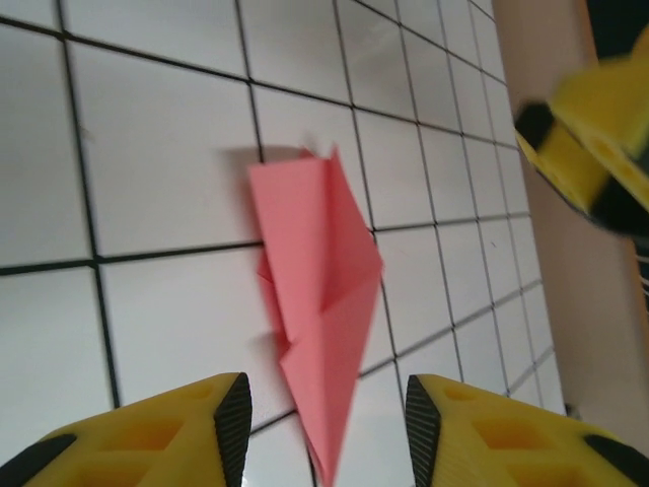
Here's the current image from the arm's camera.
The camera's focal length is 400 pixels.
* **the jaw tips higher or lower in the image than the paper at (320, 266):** lower
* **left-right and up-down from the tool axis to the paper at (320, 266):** left by 0.3 cm, down by 5.6 cm
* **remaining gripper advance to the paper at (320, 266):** 15.9 cm
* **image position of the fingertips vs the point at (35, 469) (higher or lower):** higher
